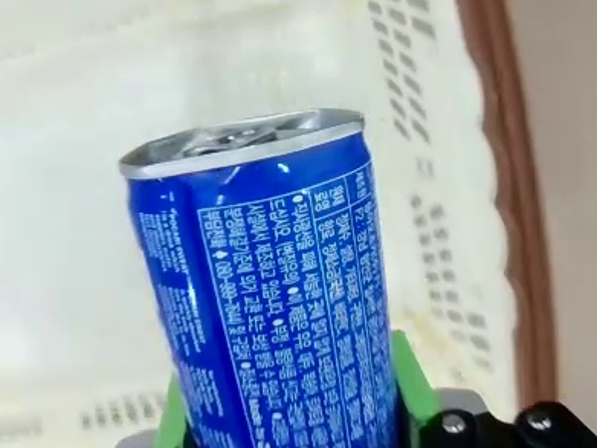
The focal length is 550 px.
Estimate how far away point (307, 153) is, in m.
0.10
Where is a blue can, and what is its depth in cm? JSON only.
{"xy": [254, 213], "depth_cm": 9.6}
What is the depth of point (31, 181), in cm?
36.6
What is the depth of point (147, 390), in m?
0.38
